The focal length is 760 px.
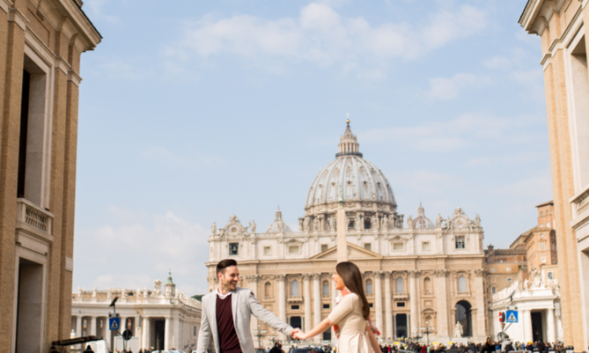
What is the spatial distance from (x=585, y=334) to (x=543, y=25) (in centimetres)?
1003

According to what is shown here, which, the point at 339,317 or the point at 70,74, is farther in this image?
the point at 70,74

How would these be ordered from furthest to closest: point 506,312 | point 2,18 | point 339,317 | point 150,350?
point 150,350, point 506,312, point 2,18, point 339,317

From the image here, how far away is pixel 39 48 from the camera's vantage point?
79.4 ft

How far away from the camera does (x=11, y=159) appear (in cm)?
2126

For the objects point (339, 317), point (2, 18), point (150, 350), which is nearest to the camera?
point (339, 317)

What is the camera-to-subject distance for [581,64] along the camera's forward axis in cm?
2341

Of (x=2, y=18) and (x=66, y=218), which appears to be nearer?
(x=2, y=18)

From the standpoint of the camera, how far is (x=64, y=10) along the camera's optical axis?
2536 centimetres

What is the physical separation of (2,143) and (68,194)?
17.5ft

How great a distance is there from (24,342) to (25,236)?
11.9 ft

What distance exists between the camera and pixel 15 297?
21.3 m

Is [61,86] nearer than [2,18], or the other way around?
[2,18]

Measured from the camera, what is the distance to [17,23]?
72.2 feet

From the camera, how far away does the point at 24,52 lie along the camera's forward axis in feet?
75.3

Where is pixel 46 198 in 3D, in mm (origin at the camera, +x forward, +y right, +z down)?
(24281, -8068, 709)

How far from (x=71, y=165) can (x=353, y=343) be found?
21881 millimetres

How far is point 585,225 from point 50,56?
57.3ft

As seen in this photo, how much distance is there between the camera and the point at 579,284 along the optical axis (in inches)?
875

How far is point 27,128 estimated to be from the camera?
80.9 feet

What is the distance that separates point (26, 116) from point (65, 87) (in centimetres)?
173

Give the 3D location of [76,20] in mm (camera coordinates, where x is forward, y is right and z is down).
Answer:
(26299, -7601, -5426)

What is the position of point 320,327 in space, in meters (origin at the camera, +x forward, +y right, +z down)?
(6.63, 0.23, 1.31)
